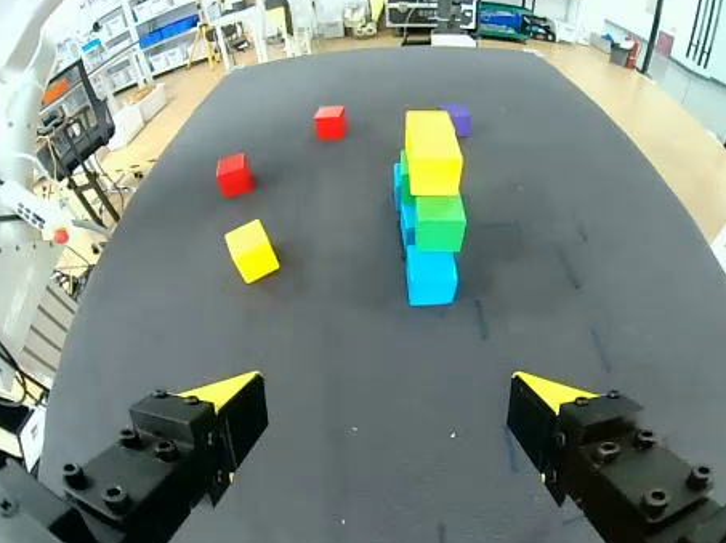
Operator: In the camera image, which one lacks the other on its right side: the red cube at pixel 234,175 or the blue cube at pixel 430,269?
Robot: The blue cube
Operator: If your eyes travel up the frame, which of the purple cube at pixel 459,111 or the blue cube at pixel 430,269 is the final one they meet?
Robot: The purple cube
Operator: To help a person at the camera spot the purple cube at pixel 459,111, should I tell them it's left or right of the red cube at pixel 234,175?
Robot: Right
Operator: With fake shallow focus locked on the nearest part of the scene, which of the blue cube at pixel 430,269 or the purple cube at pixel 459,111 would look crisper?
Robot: The blue cube
